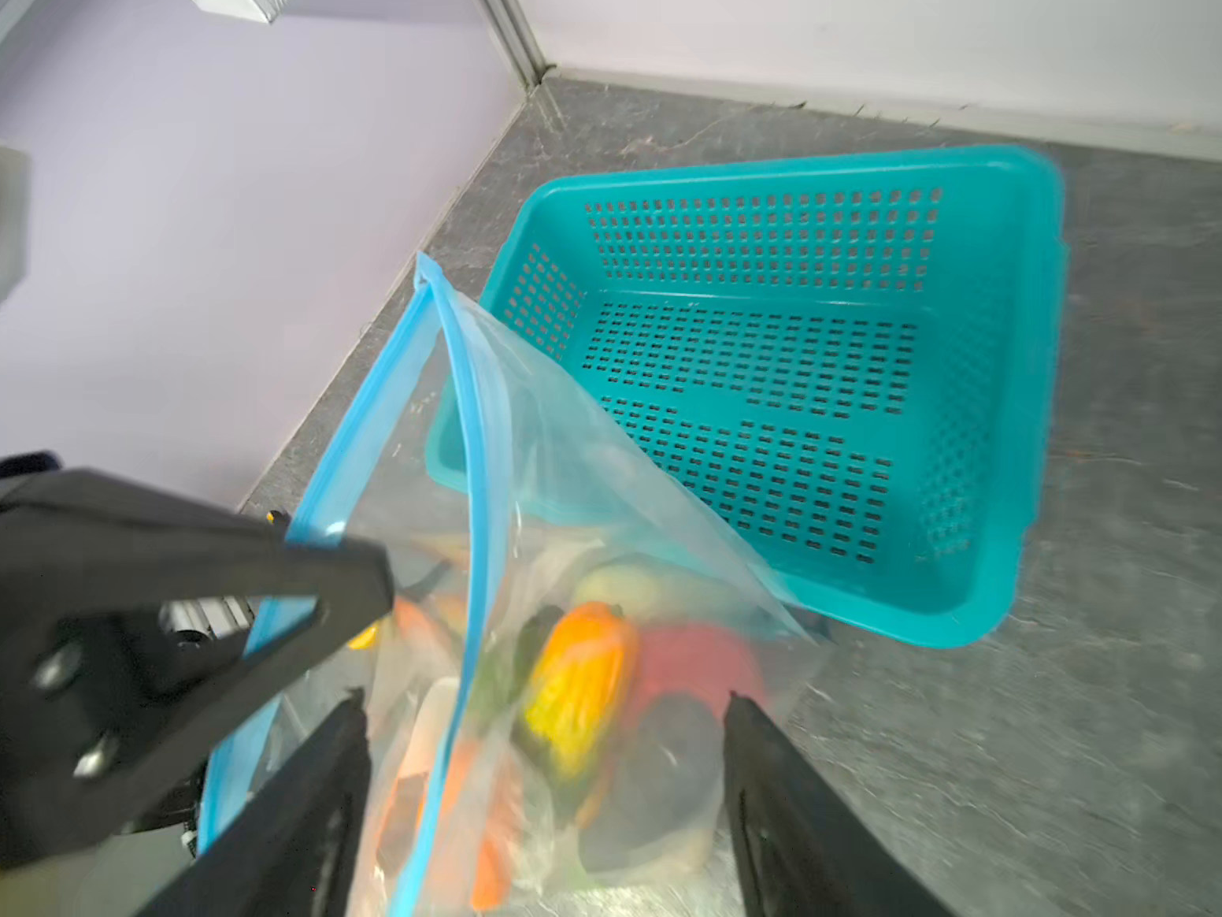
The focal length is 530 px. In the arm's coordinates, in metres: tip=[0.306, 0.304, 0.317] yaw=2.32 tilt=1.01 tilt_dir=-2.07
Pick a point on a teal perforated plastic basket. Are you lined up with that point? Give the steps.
Teal perforated plastic basket: at (806, 317)
Going straight down, the gripper lands at: (753, 712)
Error right in the picture ≈ 0.085 m
Error up in the picture ≈ 0.261 m
Picture right, in the arm's axes = (cos(yaw), sin(yaw)) = (cos(2.32), sin(2.32)) = (-0.681, 0.732)
Picture up, in the arm's axes = (-sin(yaw), cos(yaw)) = (-0.732, -0.681)
Move = error right * picture right + error up * picture up = 0.085 * (-0.681, 0.732) + 0.261 * (-0.732, -0.681) = (-0.249, -0.116) m
Target = tip + move = (0.306, 0.304) + (-0.249, -0.116) = (0.057, 0.188) m
Length of the move = sqrt((-0.249)^2 + (-0.116)^2) = 0.275 m
Lined up (within 0.02 m)? 0.275 >= 0.02, so no
